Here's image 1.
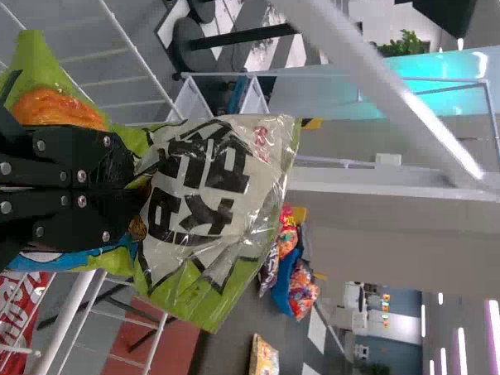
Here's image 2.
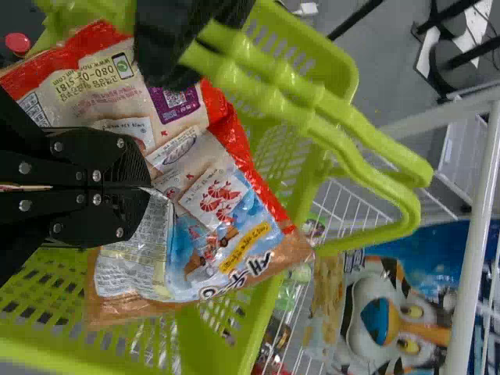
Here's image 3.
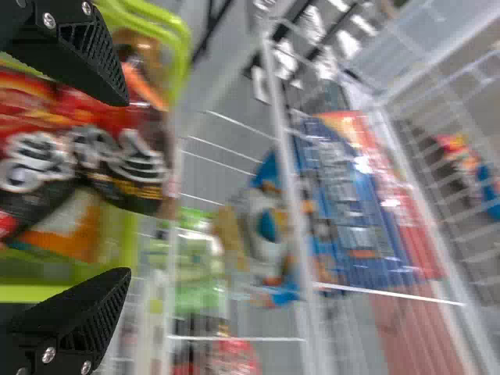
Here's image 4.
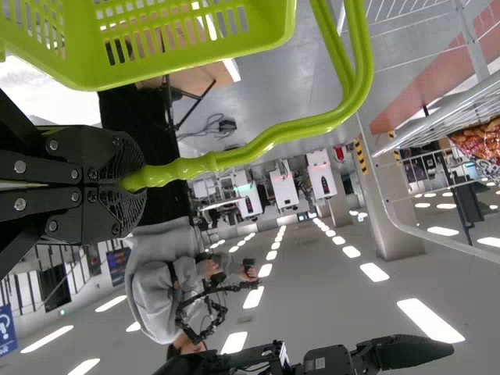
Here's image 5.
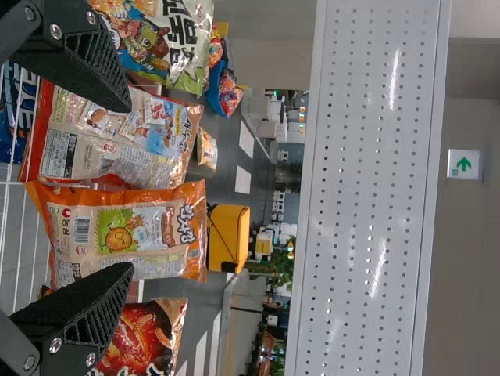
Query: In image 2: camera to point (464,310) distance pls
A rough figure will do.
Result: It's roughly 0.2 m from the lens.
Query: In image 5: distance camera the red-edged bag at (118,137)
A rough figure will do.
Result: Its depth is about 0.4 m.
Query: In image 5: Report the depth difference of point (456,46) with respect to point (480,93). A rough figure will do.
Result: About -0.5 m.
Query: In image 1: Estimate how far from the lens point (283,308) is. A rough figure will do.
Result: Estimated at 1.4 m.
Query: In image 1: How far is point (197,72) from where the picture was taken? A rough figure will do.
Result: The depth is 2.0 m.
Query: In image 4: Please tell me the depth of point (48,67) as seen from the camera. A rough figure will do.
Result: 0.3 m, roughly.
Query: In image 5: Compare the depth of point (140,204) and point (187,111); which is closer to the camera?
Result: Looks like point (140,204).
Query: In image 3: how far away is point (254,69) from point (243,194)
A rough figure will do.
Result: approx 2.0 m
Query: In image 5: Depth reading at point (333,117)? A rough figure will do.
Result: The depth is 0.5 m.
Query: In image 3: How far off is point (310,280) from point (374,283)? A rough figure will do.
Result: The distance is about 0.2 m.
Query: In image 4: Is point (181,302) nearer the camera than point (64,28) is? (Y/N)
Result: N
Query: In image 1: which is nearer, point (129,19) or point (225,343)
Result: Point (225,343) is nearer.
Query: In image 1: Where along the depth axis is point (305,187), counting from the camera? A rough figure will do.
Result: The camera is 0.3 m from point (305,187).
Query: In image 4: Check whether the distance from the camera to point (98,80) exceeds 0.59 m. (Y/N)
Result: N
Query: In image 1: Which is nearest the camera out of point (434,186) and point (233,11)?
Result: Point (434,186) is nearer.
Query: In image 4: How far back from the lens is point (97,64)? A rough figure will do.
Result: Estimated at 0.4 m.
